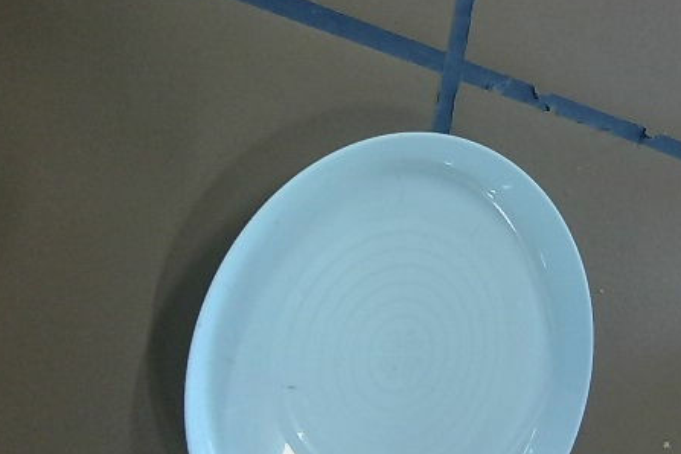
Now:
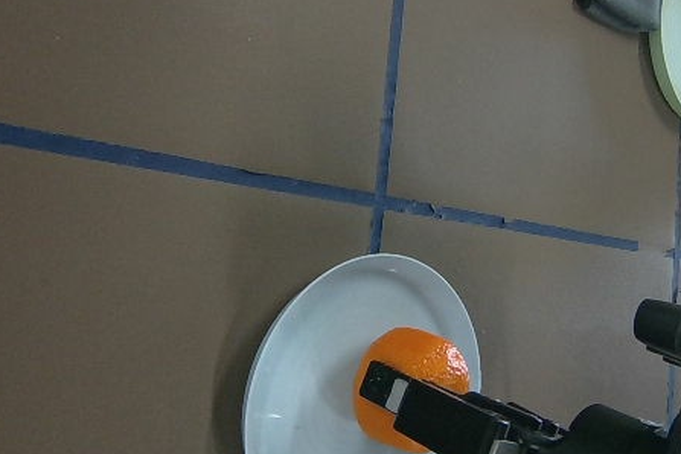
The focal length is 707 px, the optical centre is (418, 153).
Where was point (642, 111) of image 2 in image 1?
out of view
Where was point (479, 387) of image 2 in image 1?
[589, 375]
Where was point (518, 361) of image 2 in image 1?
[652, 344]
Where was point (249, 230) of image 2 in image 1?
[236, 69]
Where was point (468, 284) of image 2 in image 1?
[583, 216]
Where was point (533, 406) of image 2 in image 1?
[671, 413]
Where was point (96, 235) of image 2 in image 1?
out of view
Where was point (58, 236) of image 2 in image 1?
out of view
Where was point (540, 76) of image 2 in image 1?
out of view
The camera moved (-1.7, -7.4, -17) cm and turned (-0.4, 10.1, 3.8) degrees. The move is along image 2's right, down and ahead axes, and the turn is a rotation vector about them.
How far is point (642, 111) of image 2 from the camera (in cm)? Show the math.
Same point in image 1: out of view, so can't triangulate
Depth ≈ 71.4 cm
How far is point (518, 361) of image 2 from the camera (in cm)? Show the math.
Same point in image 1: (652, 344)
Lens distortion: small
With the camera's turn undone = (652, 344) rotated by (0.4, -10.1, -3.8) degrees = (531, 320)
Disparity in y = 320 - 361 = -41 px
Pixels from centre = 320 - 153 = 167 px
Depth = (focal length × move down - pixels from centre × move ahead) / disparity = (707 × (-7.4) - 167 × (-17)) / (-41) = (-5231.8 - (-2839)) / (-41) = -2392.8 / (-41) = 58.4 cm
